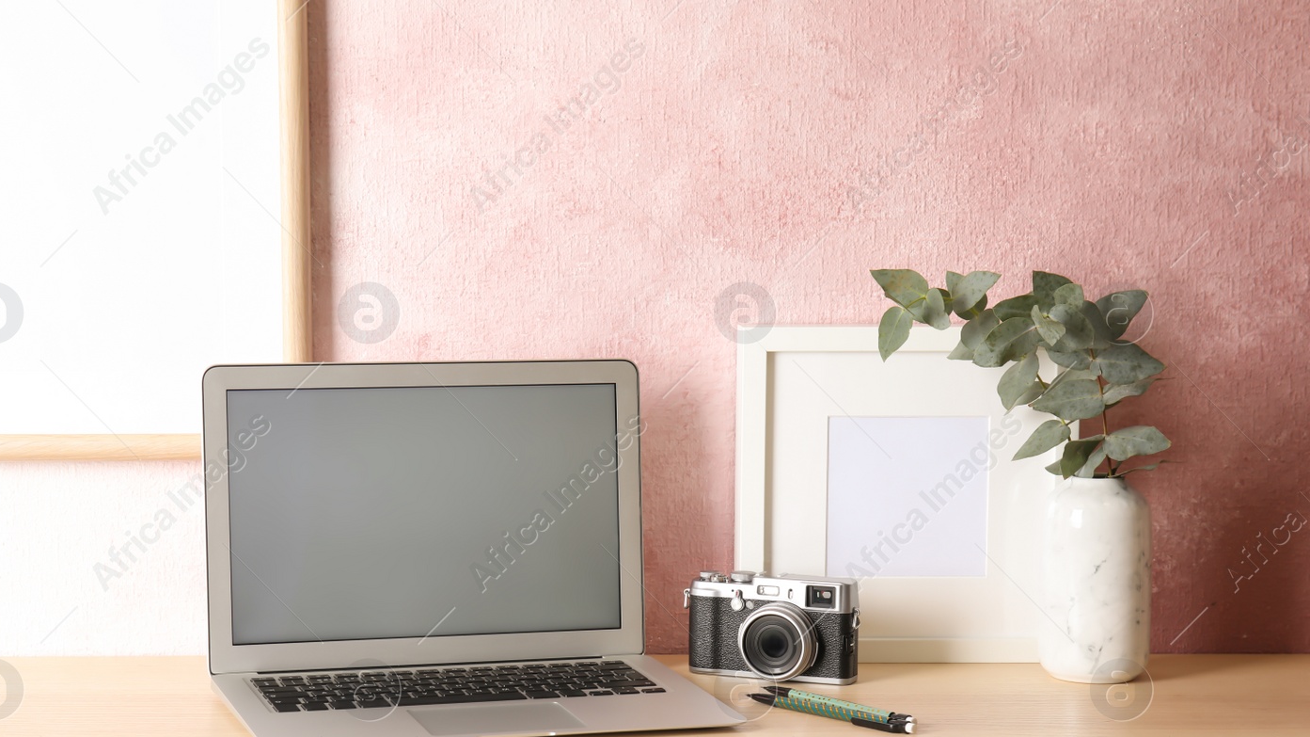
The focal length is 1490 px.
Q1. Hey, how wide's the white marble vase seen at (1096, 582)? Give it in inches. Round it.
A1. ~3 inches

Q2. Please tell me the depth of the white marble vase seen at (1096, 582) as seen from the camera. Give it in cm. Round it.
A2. ~107 centimeters

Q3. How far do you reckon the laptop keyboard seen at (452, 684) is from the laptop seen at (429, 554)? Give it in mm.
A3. ~105 millimeters

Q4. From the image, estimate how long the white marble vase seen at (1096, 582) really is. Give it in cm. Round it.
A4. ~15 centimeters

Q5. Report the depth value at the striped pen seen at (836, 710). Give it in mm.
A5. ~974 millimeters

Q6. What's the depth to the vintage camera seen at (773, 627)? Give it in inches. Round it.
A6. ~42 inches

